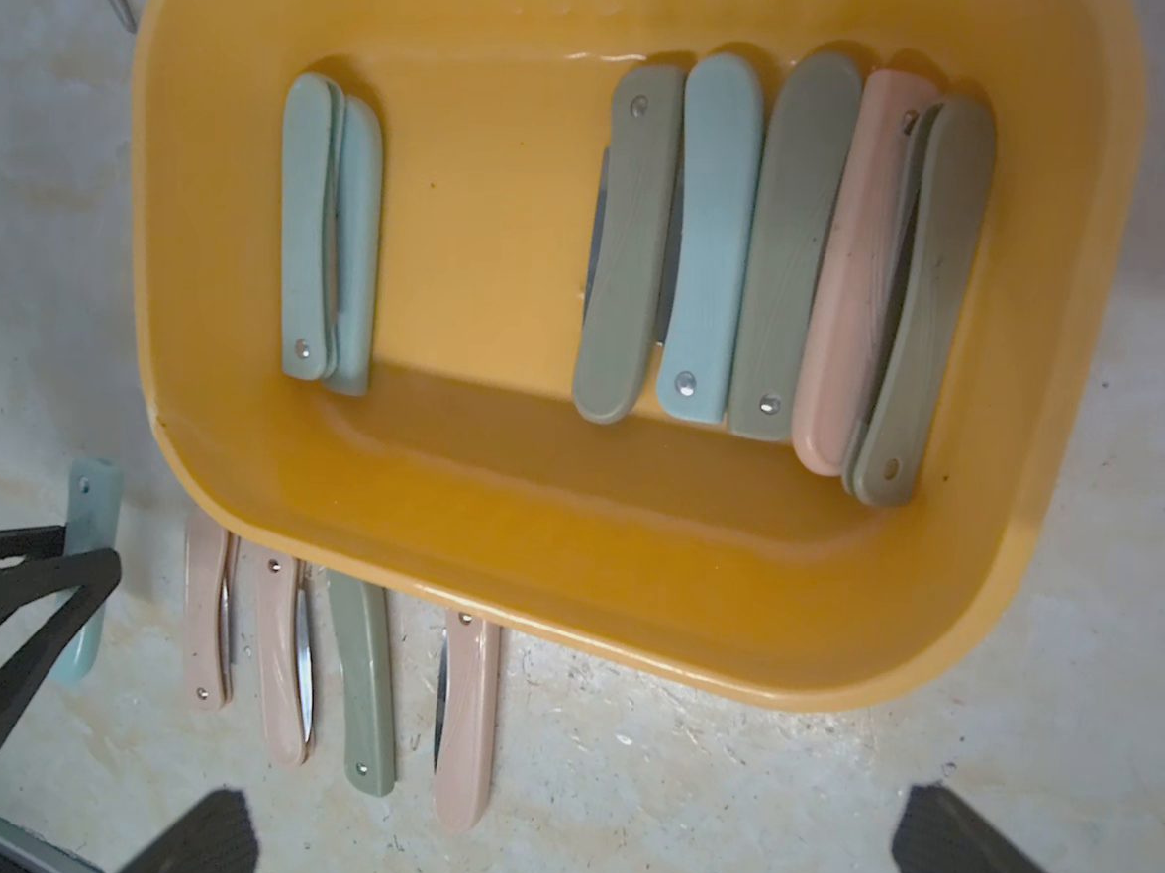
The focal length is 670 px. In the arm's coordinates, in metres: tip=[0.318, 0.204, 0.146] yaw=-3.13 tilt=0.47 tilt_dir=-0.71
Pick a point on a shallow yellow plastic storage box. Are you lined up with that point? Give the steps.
Shallow yellow plastic storage box: pixel (650, 541)
Going straight down, the gripper lands at: (730, 518)
Error right in the picture: about -0.023 m
Error up in the picture: about -0.007 m
Picture right, in the arm's axes = (cos(yaw), sin(yaw)) = (cos(-3.13), sin(-3.13)) = (-1.000, -0.012)
Picture up, in the arm's axes = (-sin(yaw), cos(yaw)) = (0.012, -1.000)
Move = error right * picture right + error up * picture up = -0.023 * (-1.000, -0.012) + (-0.007) * (0.012, -1.000) = (0.023, 0.007) m
Target = tip + move = (0.318, 0.204) + (0.023, 0.007) = (0.341, 0.211) m
Distance to move = sqrt(0.023^2 + 0.007^2) = 0.024 m
Lined up (within 0.02 m)? 0.024 >= 0.02, so no
